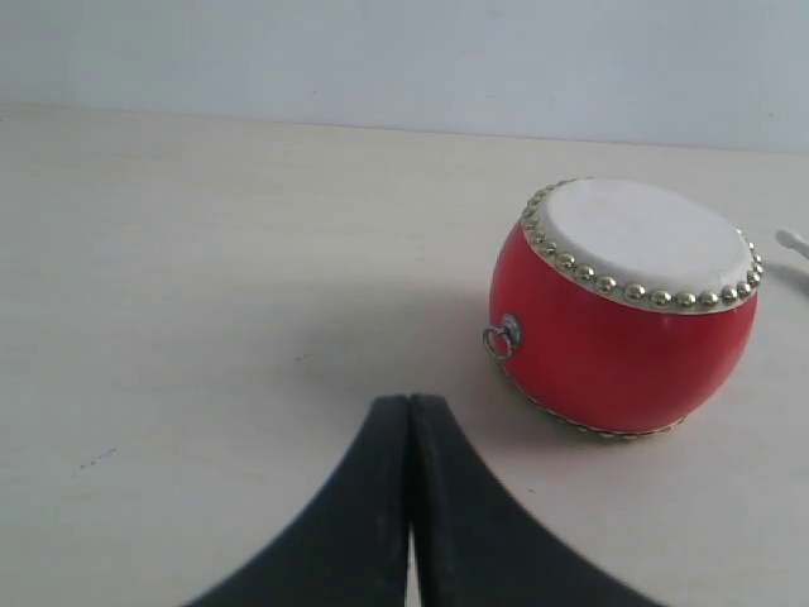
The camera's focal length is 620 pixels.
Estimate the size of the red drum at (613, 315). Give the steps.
Real size: about 14.2 cm
Opposite edges: (563, 417), (675, 193)
Size in the image = sqrt((675 - 563)^2 + (417 - 193)^2) = 250 px
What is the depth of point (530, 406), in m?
0.359
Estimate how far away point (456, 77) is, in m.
0.644
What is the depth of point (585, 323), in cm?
29.7
